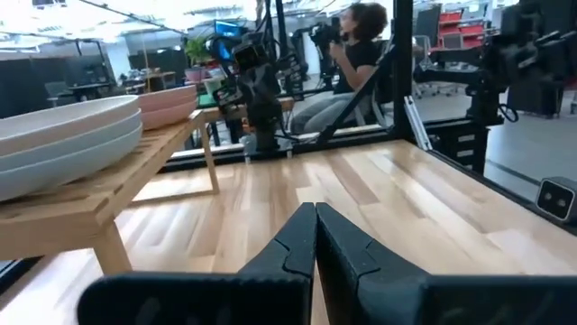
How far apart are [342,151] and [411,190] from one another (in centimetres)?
27.2

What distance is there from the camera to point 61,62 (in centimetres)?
433.3

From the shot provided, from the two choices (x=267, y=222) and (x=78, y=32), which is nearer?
(x=267, y=222)

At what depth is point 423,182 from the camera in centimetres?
54.0

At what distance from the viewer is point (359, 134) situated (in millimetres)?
819

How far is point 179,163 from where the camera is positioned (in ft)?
2.51

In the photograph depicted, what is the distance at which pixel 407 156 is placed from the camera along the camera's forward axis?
0.67 metres

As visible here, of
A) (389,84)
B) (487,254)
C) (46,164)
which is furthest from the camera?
(389,84)

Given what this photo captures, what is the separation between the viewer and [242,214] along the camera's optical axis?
51.0 centimetres

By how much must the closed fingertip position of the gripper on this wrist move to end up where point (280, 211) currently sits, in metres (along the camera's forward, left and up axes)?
(0.392, 0.027, -0.062)

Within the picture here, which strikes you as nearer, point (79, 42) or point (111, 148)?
point (111, 148)

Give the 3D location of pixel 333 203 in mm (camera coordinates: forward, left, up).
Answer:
(507, -74, -68)

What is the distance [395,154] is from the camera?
696mm

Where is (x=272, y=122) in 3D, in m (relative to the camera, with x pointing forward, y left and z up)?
(0.745, 0.045, 0.107)

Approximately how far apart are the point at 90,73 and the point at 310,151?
490.2 centimetres

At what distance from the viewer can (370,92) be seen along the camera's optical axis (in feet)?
2.52

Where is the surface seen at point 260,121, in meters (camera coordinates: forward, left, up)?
(0.735, 0.076, 0.108)

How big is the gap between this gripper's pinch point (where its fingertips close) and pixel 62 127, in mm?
205

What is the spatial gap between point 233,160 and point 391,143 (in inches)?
16.58

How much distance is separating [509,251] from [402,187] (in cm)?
20.9

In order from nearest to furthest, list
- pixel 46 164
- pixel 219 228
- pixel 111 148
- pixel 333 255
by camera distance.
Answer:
pixel 333 255, pixel 46 164, pixel 111 148, pixel 219 228

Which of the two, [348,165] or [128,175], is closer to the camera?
[128,175]

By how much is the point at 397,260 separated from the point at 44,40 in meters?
5.79

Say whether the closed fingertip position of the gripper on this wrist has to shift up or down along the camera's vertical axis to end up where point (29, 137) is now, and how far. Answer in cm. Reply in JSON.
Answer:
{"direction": "up", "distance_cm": 3.7}

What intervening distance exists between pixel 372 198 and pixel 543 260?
23.7 centimetres

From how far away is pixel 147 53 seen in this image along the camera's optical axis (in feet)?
13.98

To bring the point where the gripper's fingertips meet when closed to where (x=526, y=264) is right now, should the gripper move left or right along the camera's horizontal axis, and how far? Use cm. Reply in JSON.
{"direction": "right", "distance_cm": 25.0}
